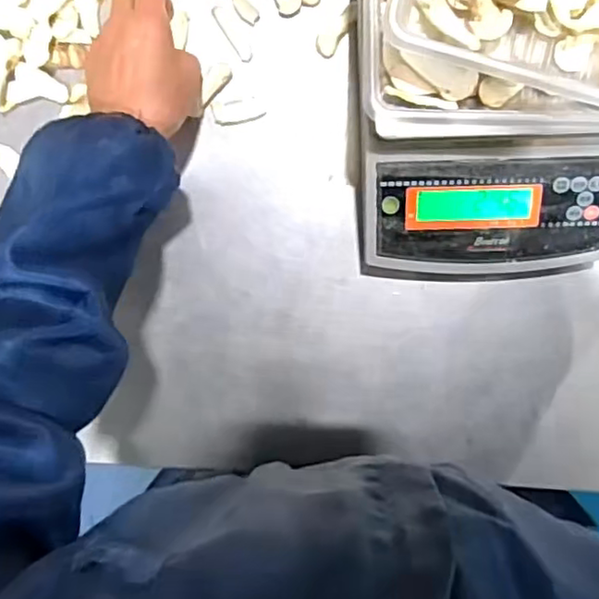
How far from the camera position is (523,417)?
0.526 m

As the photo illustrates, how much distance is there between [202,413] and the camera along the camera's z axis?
0.540 m

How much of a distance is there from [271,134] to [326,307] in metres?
0.146

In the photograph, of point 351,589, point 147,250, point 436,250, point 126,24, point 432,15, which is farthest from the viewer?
point 147,250

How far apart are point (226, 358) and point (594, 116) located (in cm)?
33.0

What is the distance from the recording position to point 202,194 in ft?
1.706

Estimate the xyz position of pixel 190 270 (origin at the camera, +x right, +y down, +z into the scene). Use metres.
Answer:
(-0.086, -0.026, 0.529)

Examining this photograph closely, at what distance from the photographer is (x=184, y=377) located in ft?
1.764

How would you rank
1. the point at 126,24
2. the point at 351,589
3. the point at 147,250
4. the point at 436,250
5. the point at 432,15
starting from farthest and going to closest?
the point at 147,250, the point at 436,250, the point at 126,24, the point at 432,15, the point at 351,589

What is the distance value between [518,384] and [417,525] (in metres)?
0.284

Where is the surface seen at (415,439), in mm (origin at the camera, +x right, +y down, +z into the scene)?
(97, 112, 537)

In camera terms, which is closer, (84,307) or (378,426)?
(84,307)

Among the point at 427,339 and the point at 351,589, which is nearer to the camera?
the point at 351,589

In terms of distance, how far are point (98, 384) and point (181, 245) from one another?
6.68 inches

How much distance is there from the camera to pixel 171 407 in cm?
54.1

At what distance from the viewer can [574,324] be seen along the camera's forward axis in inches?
20.34

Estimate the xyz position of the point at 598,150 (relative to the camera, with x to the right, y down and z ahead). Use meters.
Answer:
(0.212, -0.106, 0.428)

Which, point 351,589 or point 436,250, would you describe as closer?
point 351,589

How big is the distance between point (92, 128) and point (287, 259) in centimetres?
18.8

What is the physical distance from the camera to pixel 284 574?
0.231 metres

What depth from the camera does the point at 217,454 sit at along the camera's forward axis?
0.542 meters

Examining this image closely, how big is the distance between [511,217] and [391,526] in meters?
0.268

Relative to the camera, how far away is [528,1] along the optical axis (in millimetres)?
348
